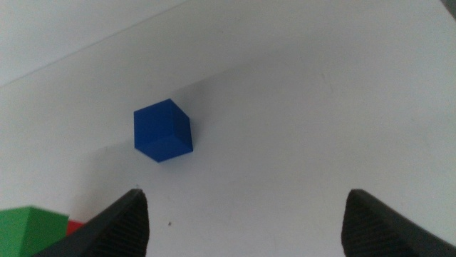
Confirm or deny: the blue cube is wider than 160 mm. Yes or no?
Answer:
no
